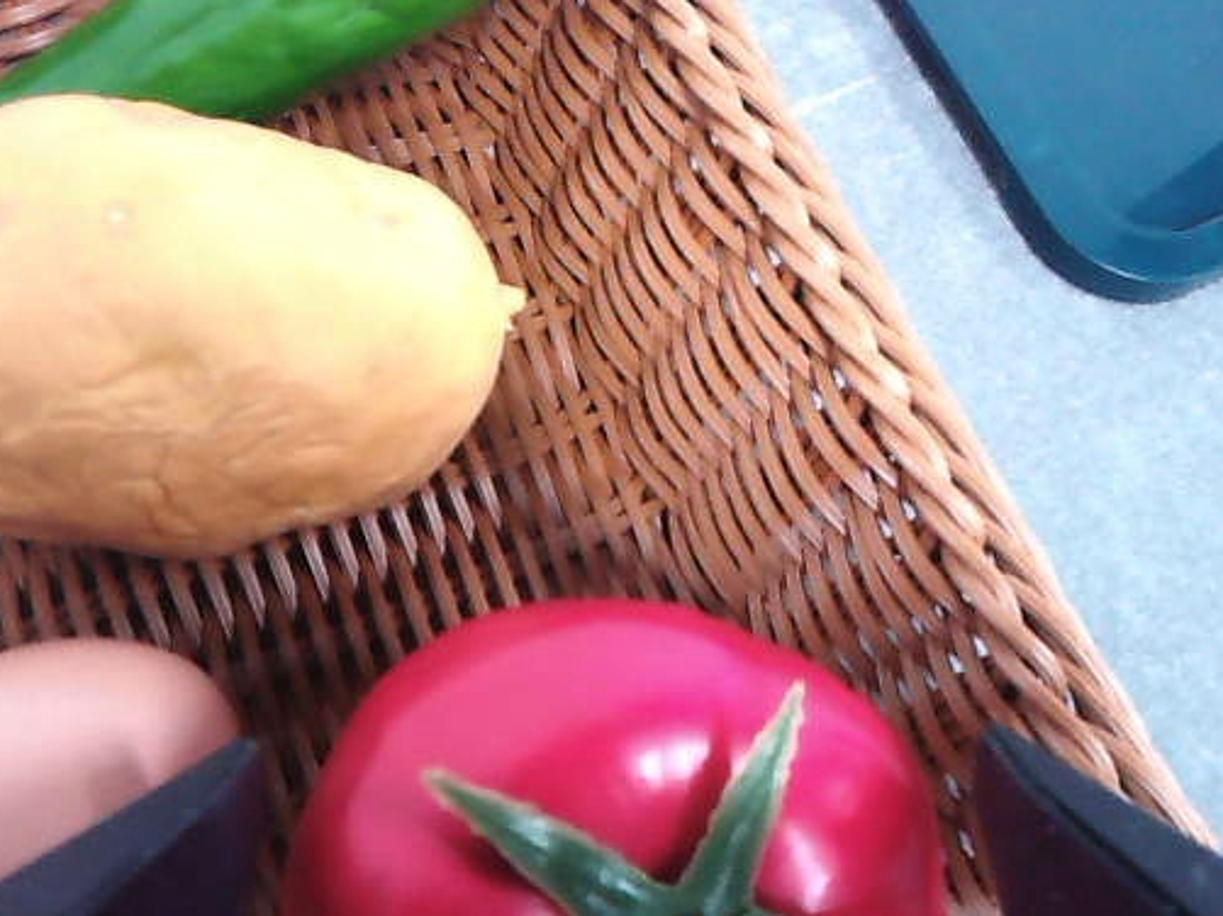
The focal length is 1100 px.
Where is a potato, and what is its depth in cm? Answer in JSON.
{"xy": [157, 327], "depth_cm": 14.2}
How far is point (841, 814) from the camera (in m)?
0.121
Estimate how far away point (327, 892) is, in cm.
11.8
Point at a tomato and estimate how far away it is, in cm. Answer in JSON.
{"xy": [620, 849], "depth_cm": 11.4}
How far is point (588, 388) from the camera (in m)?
0.206
